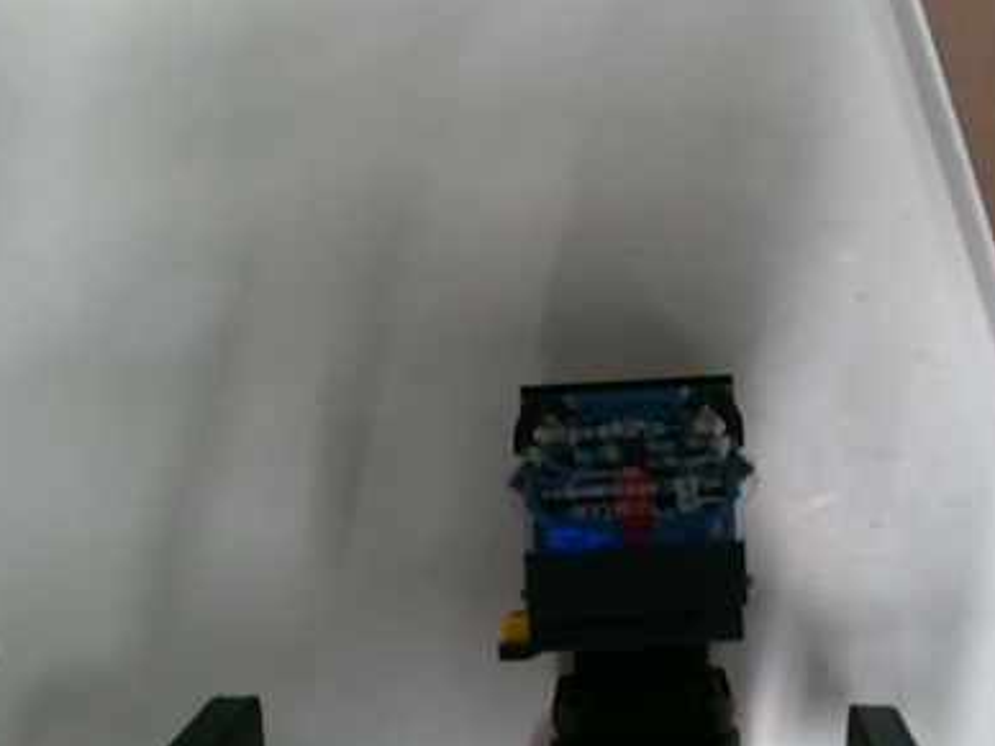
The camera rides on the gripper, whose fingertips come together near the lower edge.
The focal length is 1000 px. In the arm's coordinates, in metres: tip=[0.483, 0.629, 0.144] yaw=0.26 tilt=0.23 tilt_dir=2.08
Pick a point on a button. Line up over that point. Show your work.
Button: pixel (629, 596)
Going straight down, the gripper lands at: (564, 729)
Gap right in the image ≈ 0.012 m
Gap up in the image ≈ 0.024 m
Image right, in the arm's axes = (cos(yaw), sin(yaw)) = (cos(0.26), sin(0.26)) = (0.966, 0.257)
Image up, in the arm's axes = (-sin(yaw), cos(yaw)) = (-0.257, 0.966)
Move = gap right × image right + gap up × image up = 0.012 × (0.966, 0.257) + 0.024 × (-0.257, 0.966) = (0.005, 0.026) m
Goal = tip + move = (0.483, 0.629) + (0.005, 0.026) = (0.488, 0.655) m
Length of the move = √(0.005² + 0.026²) = 0.026 m
Lined up before the move (within 0.02 m)? 0.026 ≥ 0.02, so no
